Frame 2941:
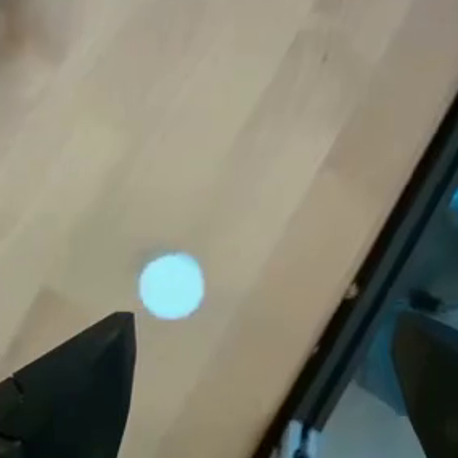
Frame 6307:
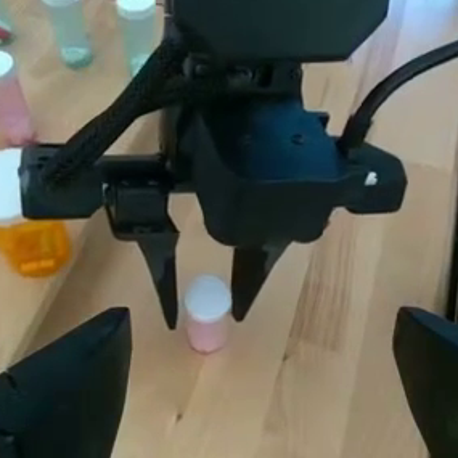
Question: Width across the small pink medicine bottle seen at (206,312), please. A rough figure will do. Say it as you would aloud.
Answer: Two centimetres.

